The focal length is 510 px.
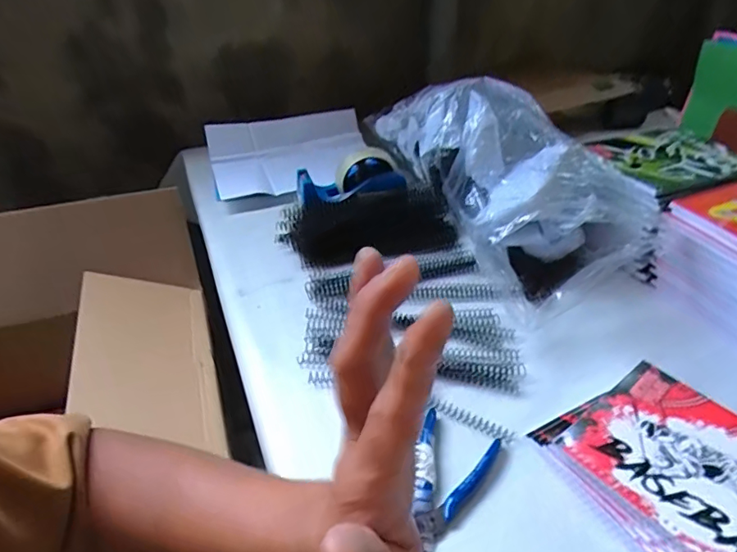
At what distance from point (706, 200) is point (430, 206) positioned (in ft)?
1.100

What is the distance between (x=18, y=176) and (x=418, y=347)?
1.150 m

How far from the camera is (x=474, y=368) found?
535 mm

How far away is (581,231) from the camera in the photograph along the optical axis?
645 mm

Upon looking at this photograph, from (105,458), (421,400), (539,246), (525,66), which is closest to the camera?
(421,400)

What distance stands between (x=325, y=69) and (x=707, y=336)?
922 mm

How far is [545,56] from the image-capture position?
4.392ft

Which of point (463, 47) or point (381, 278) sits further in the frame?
point (463, 47)

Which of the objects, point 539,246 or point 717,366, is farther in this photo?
point 539,246

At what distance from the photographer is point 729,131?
0.759 metres

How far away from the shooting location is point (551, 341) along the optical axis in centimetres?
55.0

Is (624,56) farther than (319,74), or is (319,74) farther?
(624,56)

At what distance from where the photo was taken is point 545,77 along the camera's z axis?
1.388 m

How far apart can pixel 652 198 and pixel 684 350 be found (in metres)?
0.180

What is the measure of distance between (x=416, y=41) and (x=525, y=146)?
668 millimetres

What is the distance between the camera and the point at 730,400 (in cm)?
51.0

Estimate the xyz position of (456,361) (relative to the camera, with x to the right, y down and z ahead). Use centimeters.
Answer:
(9.4, 9.2, 54.1)

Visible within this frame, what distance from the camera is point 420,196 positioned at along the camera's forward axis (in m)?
0.730

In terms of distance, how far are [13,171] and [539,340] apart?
1050 millimetres

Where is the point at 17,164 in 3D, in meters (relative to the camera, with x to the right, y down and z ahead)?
(-0.702, -0.224, 1.010)

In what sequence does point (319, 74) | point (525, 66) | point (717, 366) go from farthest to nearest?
point (525, 66) → point (319, 74) → point (717, 366)

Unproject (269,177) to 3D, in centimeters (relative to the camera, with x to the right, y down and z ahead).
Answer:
(-18.7, -18.7, 95.5)

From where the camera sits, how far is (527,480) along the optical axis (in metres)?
0.434
